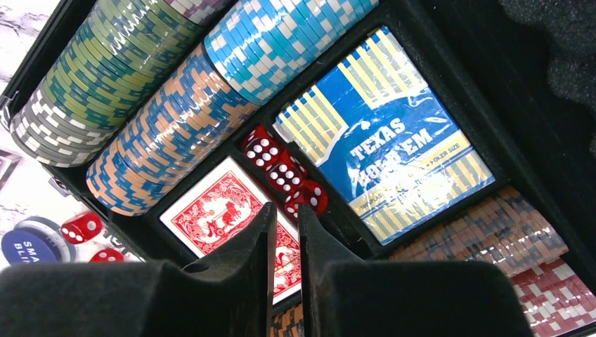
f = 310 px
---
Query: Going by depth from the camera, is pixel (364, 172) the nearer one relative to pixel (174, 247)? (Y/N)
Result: Y
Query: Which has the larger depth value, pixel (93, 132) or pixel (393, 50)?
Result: Pixel (93, 132)
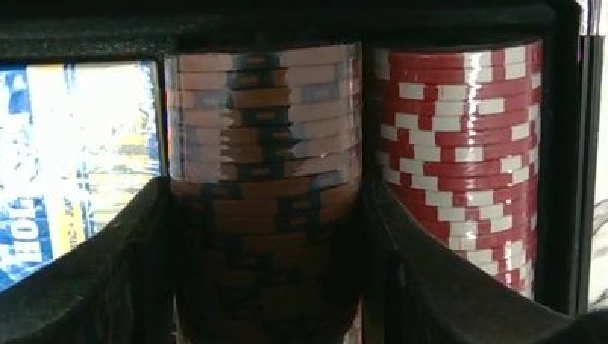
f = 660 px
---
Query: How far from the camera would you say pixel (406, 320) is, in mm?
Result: 74mm
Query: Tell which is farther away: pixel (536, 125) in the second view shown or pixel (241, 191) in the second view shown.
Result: Pixel (536, 125) in the second view shown
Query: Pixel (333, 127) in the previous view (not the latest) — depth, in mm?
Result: 147mm
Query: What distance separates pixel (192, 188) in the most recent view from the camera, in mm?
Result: 126mm
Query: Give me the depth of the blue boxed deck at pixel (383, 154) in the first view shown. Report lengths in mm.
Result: 148mm
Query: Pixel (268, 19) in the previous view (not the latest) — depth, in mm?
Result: 116mm
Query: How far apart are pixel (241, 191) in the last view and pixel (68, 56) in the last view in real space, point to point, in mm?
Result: 70mm
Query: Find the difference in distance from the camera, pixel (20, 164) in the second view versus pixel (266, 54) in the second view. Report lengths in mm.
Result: 51mm
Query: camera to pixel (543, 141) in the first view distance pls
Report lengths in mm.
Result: 124mm
